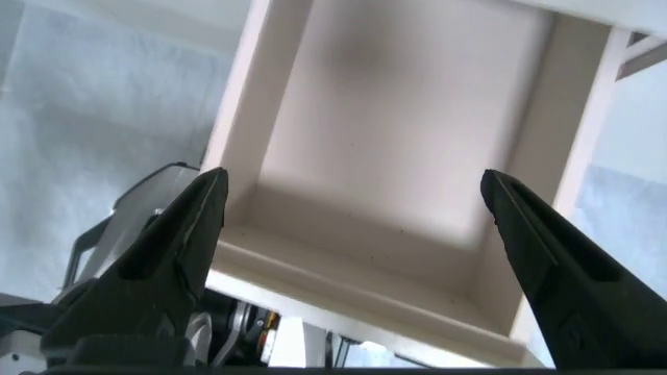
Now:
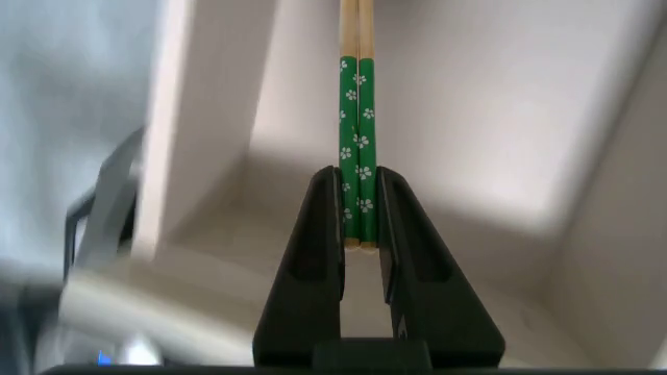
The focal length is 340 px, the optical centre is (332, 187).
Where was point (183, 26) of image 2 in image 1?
[238, 91]
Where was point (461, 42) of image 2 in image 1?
[410, 112]
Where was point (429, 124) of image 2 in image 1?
[390, 165]
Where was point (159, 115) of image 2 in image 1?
[215, 143]
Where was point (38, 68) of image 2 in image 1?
[63, 116]
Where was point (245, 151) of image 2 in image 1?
[256, 179]
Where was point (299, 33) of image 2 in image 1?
[301, 101]
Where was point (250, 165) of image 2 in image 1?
[259, 190]
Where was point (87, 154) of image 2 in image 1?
[93, 192]
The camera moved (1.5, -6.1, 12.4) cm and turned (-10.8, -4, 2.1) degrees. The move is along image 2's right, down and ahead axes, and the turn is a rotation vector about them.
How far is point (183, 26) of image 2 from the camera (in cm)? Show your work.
Match in image 1: (238, 91)
Lens distortion: small
Corrected for the turn = (238, 91) rotated by (10.8, 4, -2.1) degrees = (252, 23)
Shift in x = 252 - 183 = 69 px
Pixels from centre = 252 - 332 = -80 px
Depth = (focal length × move right - pixels from centre × move ahead) / shift = (340 × 1.5 - (-80) × 12.4) / 69 = (510 - (-992)) / 69 = 1502 / 69 = 21.8 cm
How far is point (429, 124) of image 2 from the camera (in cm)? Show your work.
Match in image 1: (390, 165)
Lens distortion: small
Corrected for the turn = (390, 165) rotated by (10.8, 4, -2.1) degrees = (415, 96)
Shift in y = 96 - 124 = -28 px
Pixels from centre = 96 - 187 = -91 px
Depth = (focal length × move down - pixels from centre × move ahead) / shift = (340 × (-6.1) - (-91) × 12.4) / (-28) = (-2074 - (-1128.4)) / (-28) = -945.6 / (-28) = 33.8 cm
